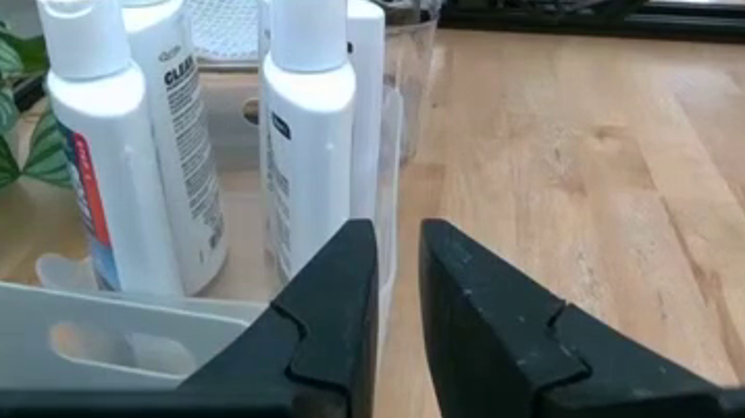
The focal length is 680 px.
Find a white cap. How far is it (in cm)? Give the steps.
Pixel: (78, 1)
Endpoints: (44, 37), (121, 19)
Span in pixels = sqrt((121 - 44)^2 + (37 - 19)^2) = 79 px
Actual span: about 2.6 cm
Depth = focal length * actual span / span in pixels = 680 * 2.6 / 79 = 22.4 cm
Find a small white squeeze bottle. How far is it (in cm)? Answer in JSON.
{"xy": [309, 82], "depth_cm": 24.5}
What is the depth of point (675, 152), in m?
0.489
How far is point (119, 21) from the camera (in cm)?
23.2
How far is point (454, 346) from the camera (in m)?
0.084
